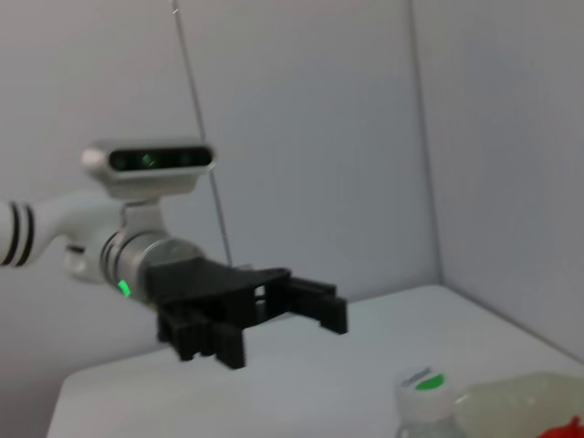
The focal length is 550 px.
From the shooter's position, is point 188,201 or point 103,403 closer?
point 103,403

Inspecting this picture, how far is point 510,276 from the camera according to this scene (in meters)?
0.727

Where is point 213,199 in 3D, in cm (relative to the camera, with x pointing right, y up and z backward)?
(-12.4, 3.1, -81.3)

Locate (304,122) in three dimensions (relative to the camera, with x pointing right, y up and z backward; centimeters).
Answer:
(0.9, 14.6, -82.1)

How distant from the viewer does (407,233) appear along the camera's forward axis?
0.903m

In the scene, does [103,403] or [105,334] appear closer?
[103,403]

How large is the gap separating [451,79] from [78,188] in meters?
0.528

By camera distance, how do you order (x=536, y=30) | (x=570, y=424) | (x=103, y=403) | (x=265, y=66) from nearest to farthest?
(x=570, y=424)
(x=536, y=30)
(x=103, y=403)
(x=265, y=66)

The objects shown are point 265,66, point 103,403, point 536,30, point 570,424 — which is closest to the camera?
point 570,424

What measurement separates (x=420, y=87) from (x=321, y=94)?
154mm

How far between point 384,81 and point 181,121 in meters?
0.310

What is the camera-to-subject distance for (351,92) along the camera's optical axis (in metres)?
0.830

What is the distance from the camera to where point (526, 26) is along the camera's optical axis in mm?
589

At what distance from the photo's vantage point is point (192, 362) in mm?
764

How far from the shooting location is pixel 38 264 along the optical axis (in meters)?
0.771

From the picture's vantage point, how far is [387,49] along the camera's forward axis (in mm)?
829

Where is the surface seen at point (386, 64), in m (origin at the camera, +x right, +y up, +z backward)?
(0.132, 0.235, -0.834)

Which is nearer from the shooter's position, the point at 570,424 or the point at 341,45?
the point at 570,424

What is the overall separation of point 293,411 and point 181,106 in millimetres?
432

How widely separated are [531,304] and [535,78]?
0.913 ft

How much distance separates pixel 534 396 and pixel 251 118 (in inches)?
20.13

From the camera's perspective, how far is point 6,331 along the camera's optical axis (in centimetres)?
78.1

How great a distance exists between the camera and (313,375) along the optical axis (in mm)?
683
